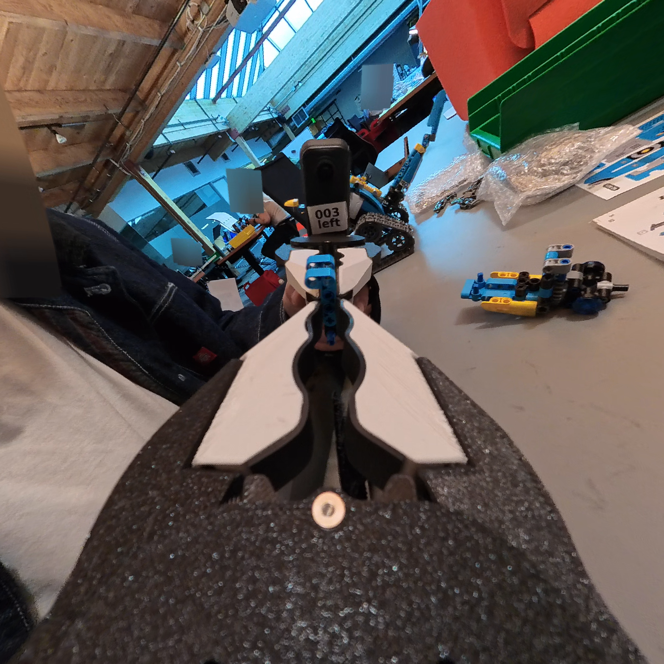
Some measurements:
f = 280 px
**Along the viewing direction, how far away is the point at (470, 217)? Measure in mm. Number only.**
406

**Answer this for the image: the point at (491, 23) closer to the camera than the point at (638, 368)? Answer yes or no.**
no

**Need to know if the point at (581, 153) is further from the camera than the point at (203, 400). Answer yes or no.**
yes

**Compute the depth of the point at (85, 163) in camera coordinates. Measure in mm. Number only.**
4447

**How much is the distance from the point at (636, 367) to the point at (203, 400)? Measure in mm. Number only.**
226

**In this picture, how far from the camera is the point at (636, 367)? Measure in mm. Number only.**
160

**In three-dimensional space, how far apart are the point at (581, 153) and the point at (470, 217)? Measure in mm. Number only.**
134

